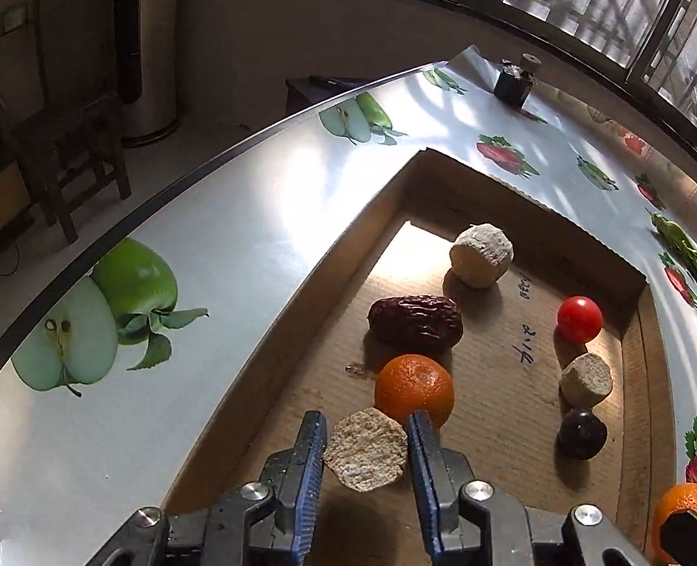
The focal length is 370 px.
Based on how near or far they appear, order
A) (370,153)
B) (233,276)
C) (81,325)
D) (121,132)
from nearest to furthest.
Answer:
1. (81,325)
2. (233,276)
3. (370,153)
4. (121,132)

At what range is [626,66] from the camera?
2.780ft

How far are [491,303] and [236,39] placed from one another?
1.699m

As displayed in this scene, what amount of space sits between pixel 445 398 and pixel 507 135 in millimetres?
393

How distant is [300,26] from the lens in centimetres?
119.8

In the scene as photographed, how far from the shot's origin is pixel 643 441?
14.5 centimetres

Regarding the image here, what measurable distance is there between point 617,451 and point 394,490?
0.145m

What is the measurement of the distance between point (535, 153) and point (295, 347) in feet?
1.302

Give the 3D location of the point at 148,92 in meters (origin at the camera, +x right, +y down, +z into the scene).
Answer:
(-0.942, -0.926, 1.359)

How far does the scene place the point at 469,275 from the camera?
0.654 ft

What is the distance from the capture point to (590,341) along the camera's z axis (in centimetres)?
20.2

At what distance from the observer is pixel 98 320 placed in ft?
0.454

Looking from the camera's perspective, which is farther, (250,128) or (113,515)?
(250,128)

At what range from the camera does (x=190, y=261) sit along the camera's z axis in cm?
17.4

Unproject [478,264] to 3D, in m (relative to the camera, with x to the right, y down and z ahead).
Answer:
(0.071, -0.011, 0.192)

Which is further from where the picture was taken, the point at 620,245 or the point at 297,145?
the point at 620,245

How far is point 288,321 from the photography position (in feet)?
0.453

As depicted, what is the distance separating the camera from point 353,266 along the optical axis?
0.196 m

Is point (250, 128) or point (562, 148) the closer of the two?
point (562, 148)

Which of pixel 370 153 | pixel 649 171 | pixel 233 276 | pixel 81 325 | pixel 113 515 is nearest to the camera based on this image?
pixel 113 515

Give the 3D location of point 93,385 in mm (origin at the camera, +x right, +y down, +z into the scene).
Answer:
(-113, 41, 127)

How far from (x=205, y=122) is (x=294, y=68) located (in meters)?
0.650

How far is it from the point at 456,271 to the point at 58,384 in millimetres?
216
